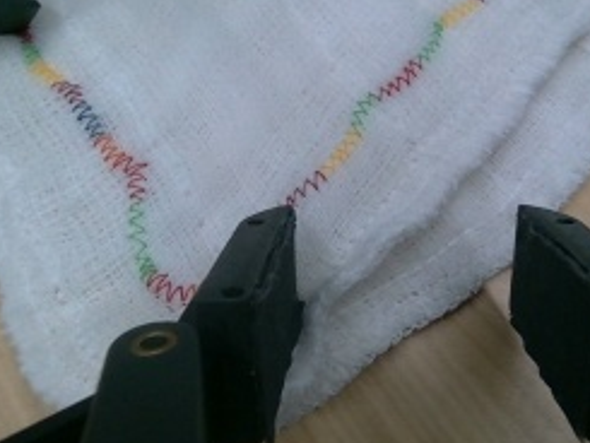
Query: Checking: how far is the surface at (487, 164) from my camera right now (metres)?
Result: 0.104 metres
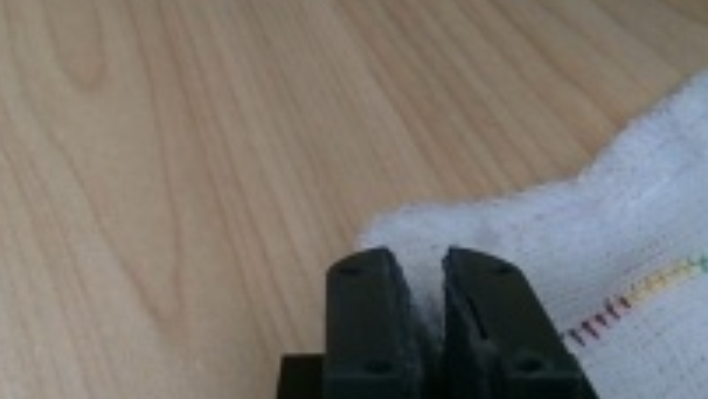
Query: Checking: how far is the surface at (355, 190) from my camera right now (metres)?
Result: 0.129 metres
